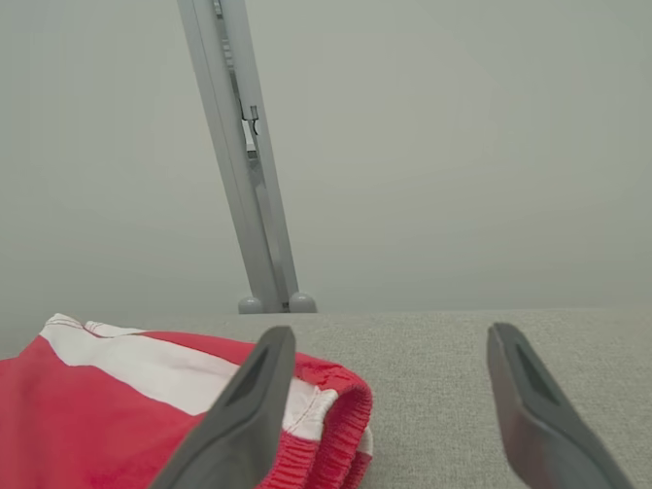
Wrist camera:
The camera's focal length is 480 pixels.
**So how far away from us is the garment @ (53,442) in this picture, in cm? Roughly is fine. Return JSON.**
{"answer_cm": 24}

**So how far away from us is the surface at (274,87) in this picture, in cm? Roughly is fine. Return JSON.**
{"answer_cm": 61}

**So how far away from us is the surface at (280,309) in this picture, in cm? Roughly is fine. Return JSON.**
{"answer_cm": 74}

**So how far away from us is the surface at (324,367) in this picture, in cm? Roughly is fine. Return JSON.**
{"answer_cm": 20}

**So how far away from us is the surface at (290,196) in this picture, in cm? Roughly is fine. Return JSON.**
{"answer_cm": 67}

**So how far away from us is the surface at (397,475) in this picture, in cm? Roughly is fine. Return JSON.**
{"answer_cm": 22}

